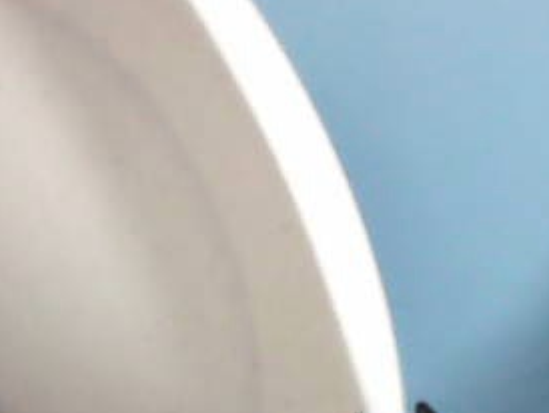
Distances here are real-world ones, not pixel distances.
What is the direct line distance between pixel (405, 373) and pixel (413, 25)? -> Roughly 10.2 cm in a straight line.
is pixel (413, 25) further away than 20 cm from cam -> Yes
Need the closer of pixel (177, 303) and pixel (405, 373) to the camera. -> Pixel (177, 303) is in front.
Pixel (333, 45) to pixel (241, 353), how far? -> Roughly 15.2 cm.
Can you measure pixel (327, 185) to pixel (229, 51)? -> Around 2.0 cm, point to point.
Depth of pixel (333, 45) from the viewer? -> About 27.5 cm from the camera.
